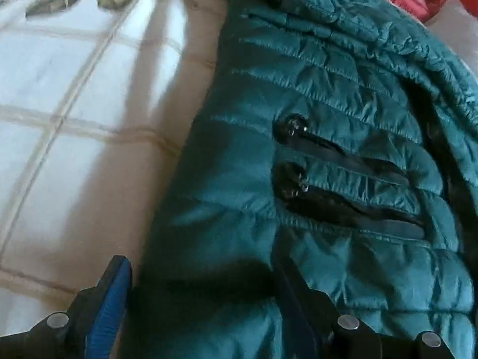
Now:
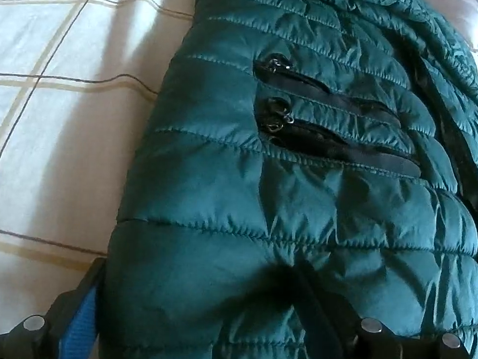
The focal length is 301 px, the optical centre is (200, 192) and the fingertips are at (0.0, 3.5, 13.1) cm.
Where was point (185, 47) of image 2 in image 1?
[207, 105]
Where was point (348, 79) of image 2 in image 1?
[362, 137]
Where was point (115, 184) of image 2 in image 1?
[135, 242]
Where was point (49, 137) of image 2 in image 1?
[72, 186]
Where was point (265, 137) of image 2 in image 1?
[280, 203]
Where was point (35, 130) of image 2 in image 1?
[58, 177]
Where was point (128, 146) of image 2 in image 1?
[149, 205]
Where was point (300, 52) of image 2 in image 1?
[318, 110]
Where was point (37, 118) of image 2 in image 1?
[60, 164]
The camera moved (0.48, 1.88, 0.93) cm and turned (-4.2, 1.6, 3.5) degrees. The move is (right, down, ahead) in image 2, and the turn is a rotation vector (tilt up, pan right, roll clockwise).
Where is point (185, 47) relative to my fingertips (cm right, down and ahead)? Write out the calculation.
Match in image 1: (207, 105)
Lens distortion: too large to triangulate
Estimated depth: about 15.5 cm
Right of the camera: about -0.9 cm
Down from the camera: about -8.1 cm
From the fingertips = (right, down, depth) - fingertips = (-0.9, -8.1, 15.5) - (0.0, 3.5, 13.1) = (-0.9, -11.6, 2.4) cm
Between the fingers? no
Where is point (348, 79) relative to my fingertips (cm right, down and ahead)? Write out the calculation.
Match in image 1: (362, 137)
Lens distortion: too large to triangulate
Estimated depth: about 17.7 cm
Right of the camera: about 10.1 cm
Down from the camera: about -7.7 cm
From the fingertips = (right, down, depth) - fingertips = (10.1, -7.7, 17.7) - (0.0, 3.5, 13.1) = (10.1, -11.2, 4.6) cm
Between the fingers? no
